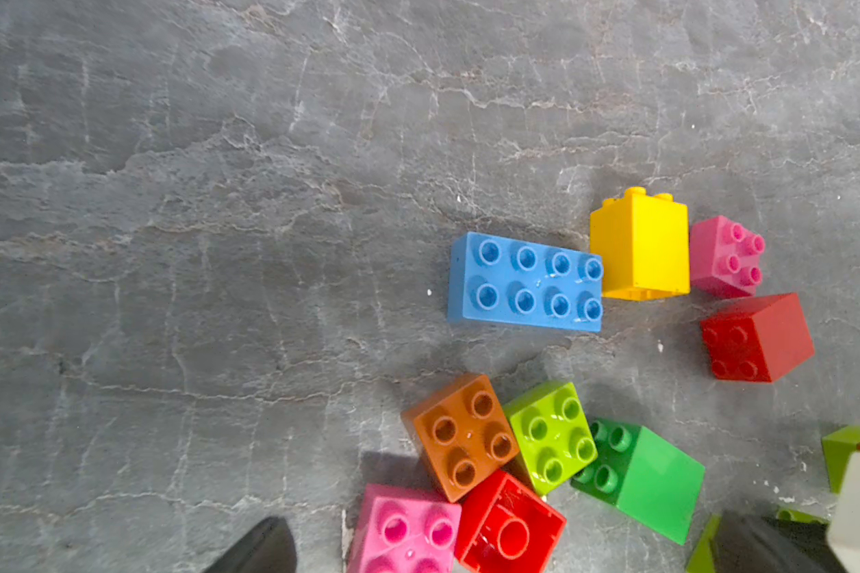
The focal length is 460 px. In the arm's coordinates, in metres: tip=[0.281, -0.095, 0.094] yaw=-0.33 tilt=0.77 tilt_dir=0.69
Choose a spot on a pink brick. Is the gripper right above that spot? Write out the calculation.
Pink brick: at (402, 548)
Where the gripper would land: (394, 462)
Gap right in the picture ≈ -0.001 m
Gap up in the picture ≈ -0.022 m
Picture right, in the arm's axes = (cos(yaw), sin(yaw)) = (cos(-0.33), sin(-0.33)) = (0.946, -0.324)
Picture up, in the arm's axes = (-sin(yaw), cos(yaw)) = (0.324, 0.946)
Move = gap right × picture right + gap up × picture up = -0.001 × (0.946, -0.324) + (-0.022) × (0.324, 0.946) = (-0.008, -0.020) m
Target = tip + move = (0.281, -0.095) + (-0.008, -0.020) = (0.273, -0.115) m
Length of the move = √((-0.008)² + (-0.020)²) = 0.022 m
Lined up (within 0.02 m)? 0.022 ≥ 0.02, so no
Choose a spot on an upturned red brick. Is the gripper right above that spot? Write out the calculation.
Upturned red brick: at (509, 537)
Where the gripper would land: (394, 462)
Gap right in the picture ≈ 0.039 m
Gap up in the picture ≈ -0.025 m
Picture right, in the arm's axes = (cos(yaw), sin(yaw)) = (cos(-0.33), sin(-0.33)) = (0.946, -0.324)
Picture up, in the arm's axes = (-sin(yaw), cos(yaw)) = (0.324, 0.946)
Move = gap right × picture right + gap up × picture up = 0.039 × (0.946, -0.324) + (-0.025) × (0.324, 0.946) = (0.029, -0.036) m
Target = tip + move = (0.281, -0.095) + (0.029, -0.036) = (0.310, -0.131) m
Length of the move = √(0.029² + (-0.036)²) = 0.046 m
Lined up (within 0.02 m)? 0.046 ≥ 0.02, so no
